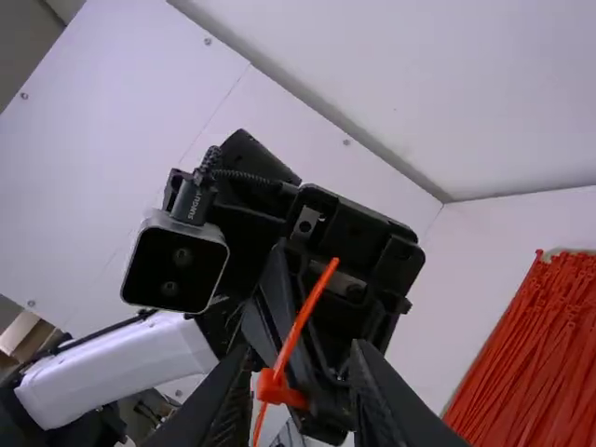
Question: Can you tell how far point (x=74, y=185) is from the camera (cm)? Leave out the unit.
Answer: 82.6

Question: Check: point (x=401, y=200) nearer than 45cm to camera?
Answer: Nope.

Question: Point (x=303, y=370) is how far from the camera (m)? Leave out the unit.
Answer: 0.120

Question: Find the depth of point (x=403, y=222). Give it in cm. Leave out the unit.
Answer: 92.7

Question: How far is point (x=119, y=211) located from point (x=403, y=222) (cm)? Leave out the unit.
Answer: 68.5

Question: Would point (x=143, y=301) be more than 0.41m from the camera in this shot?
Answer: Nope.

